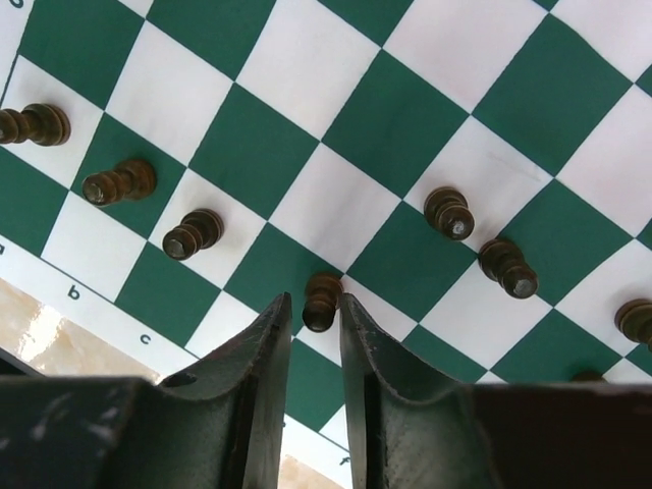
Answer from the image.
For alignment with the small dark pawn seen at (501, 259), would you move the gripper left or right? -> In the photo, the small dark pawn seen at (501, 259) is found to the right of the gripper.
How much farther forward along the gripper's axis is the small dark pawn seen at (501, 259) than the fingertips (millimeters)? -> For the fingertips to be even with the small dark pawn seen at (501, 259), the arm must advance 5 mm.
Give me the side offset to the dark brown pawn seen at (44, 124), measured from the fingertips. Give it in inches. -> Laterally, the dark brown pawn seen at (44, 124) lies away from the gripper tips by 3.9 in left.
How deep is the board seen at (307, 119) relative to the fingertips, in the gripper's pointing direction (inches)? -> The fingertips would draw even with the board seen at (307, 119) after a forward move of 1.8 in.
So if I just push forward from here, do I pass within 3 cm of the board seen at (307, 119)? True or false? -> false
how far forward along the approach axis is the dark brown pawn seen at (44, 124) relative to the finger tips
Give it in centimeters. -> In the gripper's forward direction, the gap from the tips to the dark brown pawn seen at (44, 124) measures 4.7 cm.
